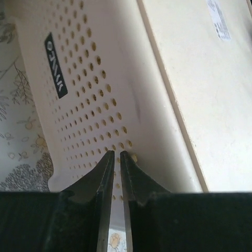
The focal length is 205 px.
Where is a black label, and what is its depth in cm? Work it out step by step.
Position in the image: (55, 65)
Opposite edges: (47, 37), (63, 96)
Apparent size = sqrt((63 - 47)^2 + (96 - 37)^2) = 61 px
Actual size ≈ 5.8 cm
Distance from the camera = focal length * actual size / apparent size = 205 * 5.8 / 61 = 19.5 cm
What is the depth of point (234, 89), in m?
0.202
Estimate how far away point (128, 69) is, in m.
0.127
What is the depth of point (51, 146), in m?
0.247
